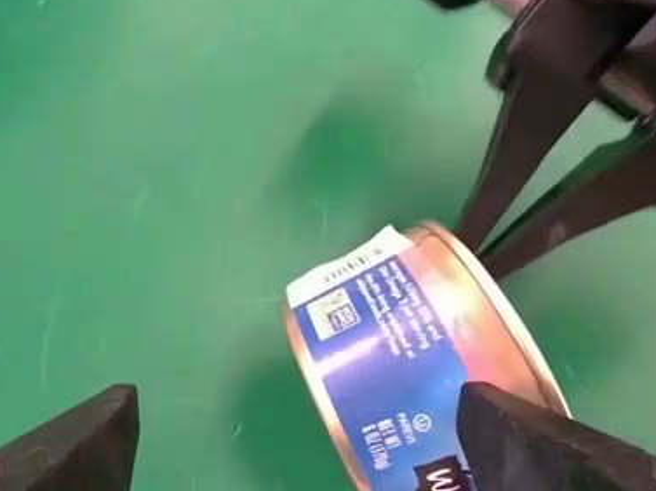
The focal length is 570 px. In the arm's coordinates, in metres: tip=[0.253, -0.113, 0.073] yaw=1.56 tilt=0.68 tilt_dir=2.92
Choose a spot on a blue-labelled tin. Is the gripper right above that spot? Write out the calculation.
Blue-labelled tin: at (420, 408)
Where the gripper would land: (240, 441)
Gap right in the image: about 0.024 m
Gap up in the image: about 0.000 m
Image right, in the arm's axes = (cos(yaw), sin(yaw)) = (cos(1.56), sin(1.56)) = (0.011, 1.000)
Image up, in the arm's axes = (-sin(yaw), cos(yaw)) = (-1.000, 0.011)
Move = gap right * image right + gap up * image up = 0.024 * (0.011, 1.000) + 0.000 * (-1.000, 0.011) = (0.000, 0.024) m
Target = tip + move = (0.253, -0.113) + (0.000, 0.024) = (0.253, -0.089) m
Distance to move = sqrt(0.000^2 + 0.024^2) = 0.024 m
Lined up (within 0.02 m)? 0.024 >= 0.02, so no
